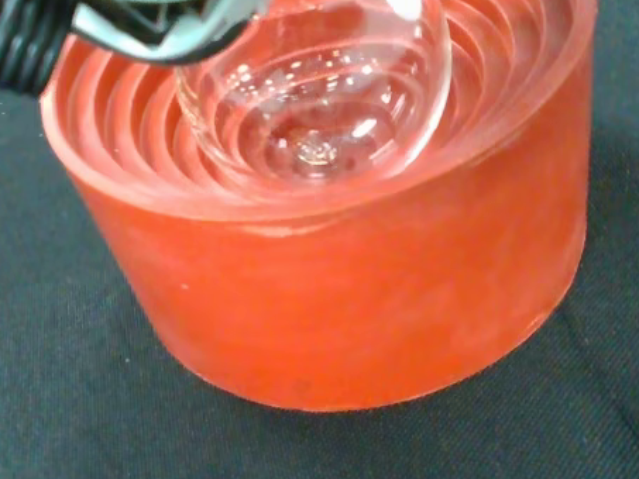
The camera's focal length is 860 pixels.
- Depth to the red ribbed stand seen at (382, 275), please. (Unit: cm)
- ~12.9 cm
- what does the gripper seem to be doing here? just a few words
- placing or lifting a round glass vessel
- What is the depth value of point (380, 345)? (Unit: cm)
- ~14.0 cm
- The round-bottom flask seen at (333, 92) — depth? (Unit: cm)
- ~14.9 cm
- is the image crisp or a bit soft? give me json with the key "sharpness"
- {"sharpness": "a bit soft"}
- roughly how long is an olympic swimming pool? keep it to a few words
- 50 metres
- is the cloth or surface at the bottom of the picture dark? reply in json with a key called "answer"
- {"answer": "yes"}
